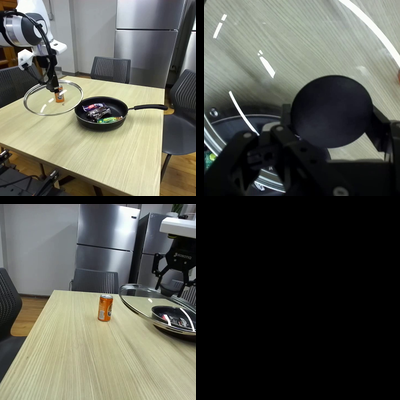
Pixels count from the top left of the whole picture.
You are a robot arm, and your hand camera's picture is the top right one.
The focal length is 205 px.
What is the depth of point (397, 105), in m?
0.410
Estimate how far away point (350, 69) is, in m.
0.354
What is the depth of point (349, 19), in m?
0.313
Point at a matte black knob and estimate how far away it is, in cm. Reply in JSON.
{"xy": [332, 104], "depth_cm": 14.3}
